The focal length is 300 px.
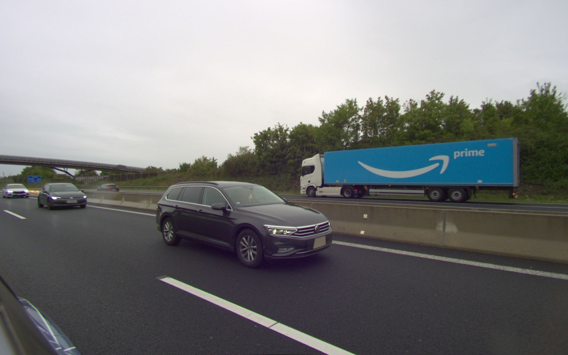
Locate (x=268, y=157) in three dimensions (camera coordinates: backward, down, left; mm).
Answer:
(-43725, -2673, 1688)

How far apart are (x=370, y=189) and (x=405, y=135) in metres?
11.5

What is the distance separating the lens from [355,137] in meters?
35.1

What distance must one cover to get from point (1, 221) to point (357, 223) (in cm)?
1388

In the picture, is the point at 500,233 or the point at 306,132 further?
the point at 306,132

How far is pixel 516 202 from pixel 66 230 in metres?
25.6

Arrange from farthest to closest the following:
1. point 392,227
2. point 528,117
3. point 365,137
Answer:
1. point 365,137
2. point 528,117
3. point 392,227

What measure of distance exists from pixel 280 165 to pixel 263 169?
13.0 feet

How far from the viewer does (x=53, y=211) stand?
53.4 feet

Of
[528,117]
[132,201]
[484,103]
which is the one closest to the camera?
[132,201]

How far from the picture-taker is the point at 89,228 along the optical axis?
9540 millimetres

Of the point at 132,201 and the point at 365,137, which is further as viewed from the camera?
the point at 365,137

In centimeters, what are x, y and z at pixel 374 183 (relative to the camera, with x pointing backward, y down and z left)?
(-2344, 57, -750)

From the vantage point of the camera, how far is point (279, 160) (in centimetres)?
4328

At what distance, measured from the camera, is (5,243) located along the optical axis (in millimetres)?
7453

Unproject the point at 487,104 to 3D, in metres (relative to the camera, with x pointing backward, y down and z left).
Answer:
(-29.34, -6.93, -20.68)

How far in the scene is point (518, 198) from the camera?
2247cm

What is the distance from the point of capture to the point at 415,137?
3294 centimetres

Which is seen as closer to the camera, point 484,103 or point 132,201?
point 132,201

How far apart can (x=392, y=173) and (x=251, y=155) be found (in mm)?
31160

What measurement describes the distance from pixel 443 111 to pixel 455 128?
2331mm

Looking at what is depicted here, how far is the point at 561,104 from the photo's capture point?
81.9ft

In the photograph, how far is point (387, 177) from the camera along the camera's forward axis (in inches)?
893
